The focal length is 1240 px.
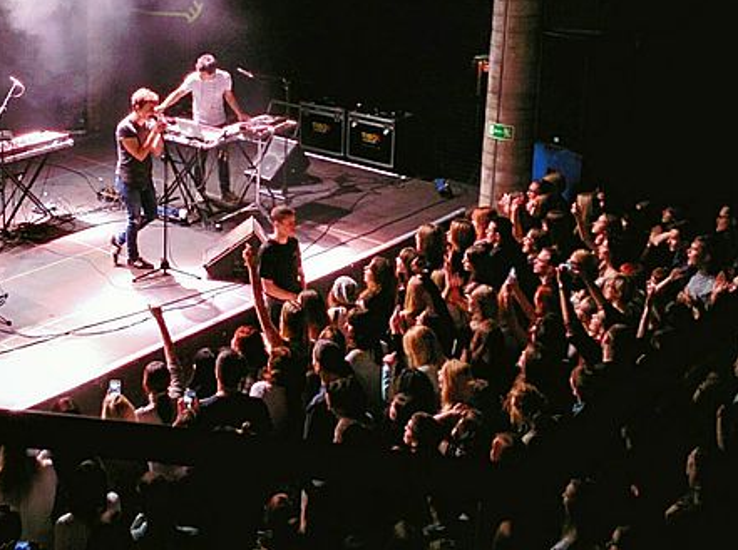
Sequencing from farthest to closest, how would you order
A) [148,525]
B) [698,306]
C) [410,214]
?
1. [410,214]
2. [698,306]
3. [148,525]

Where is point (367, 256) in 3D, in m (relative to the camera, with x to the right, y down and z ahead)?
(-0.02, -0.15, 9.82)

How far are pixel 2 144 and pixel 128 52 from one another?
4.62 metres

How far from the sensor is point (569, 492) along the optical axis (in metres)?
3.39

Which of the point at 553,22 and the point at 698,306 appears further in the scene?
the point at 553,22

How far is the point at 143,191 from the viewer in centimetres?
943

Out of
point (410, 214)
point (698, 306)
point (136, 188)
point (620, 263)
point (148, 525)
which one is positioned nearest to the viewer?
point (148, 525)

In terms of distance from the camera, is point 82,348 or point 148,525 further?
point 82,348

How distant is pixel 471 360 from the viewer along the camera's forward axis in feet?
16.3

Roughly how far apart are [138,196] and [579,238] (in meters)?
3.67

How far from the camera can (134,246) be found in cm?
945

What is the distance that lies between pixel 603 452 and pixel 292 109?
1139 centimetres

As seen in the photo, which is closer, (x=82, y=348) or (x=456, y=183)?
(x=82, y=348)

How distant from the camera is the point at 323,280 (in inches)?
366

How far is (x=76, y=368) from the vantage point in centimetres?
755

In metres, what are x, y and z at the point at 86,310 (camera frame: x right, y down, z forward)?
(-1.97, 0.25, 8.55)

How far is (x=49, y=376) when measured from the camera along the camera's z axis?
7425 millimetres

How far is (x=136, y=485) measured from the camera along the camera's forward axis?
3.92m

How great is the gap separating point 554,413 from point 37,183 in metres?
8.22

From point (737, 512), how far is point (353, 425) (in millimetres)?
1151

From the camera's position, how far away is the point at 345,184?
1194 cm

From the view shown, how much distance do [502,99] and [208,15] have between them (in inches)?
169

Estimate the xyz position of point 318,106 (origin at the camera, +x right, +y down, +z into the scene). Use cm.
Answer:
(-51, -174, 1268)
